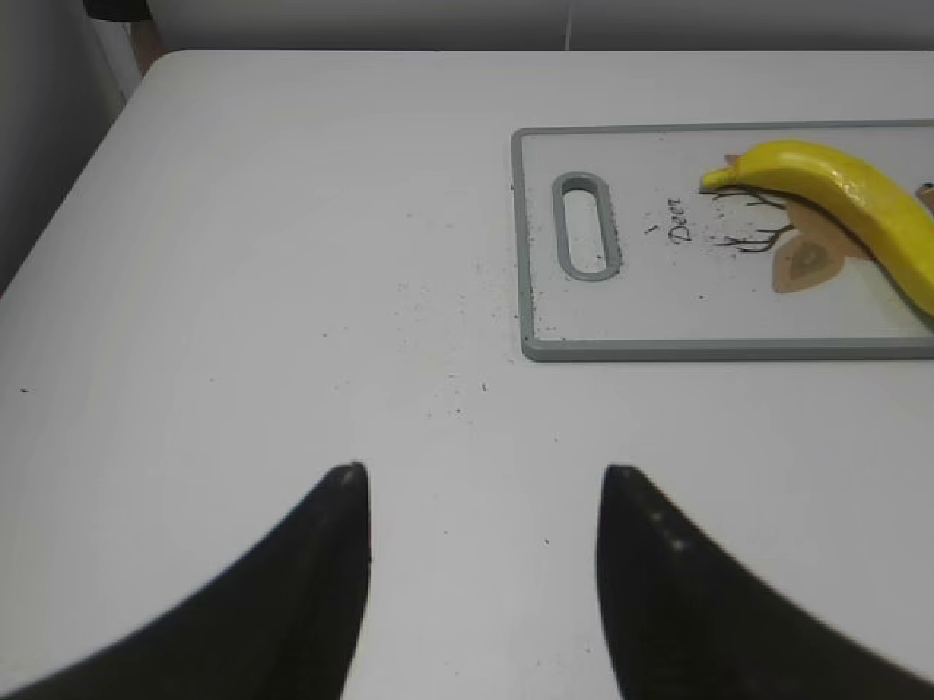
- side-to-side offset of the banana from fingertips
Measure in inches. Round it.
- right by 9 in
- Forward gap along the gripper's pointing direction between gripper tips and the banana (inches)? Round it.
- 15 in
